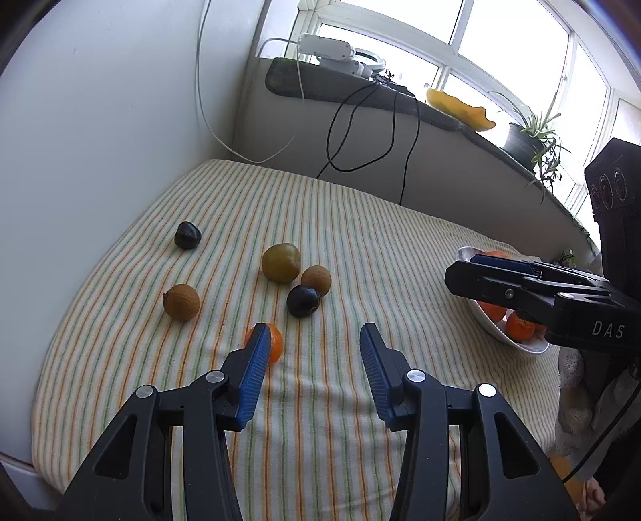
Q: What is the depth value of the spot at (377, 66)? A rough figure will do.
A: ~24 inches
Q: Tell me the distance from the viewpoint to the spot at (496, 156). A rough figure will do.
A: ~17 inches
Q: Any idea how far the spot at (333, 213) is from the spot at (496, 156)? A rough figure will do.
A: ~19 inches
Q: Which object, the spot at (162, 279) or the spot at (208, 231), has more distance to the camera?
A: the spot at (208, 231)
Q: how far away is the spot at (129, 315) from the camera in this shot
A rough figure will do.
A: ~5 inches
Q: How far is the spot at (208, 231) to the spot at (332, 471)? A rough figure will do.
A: ~9 inches
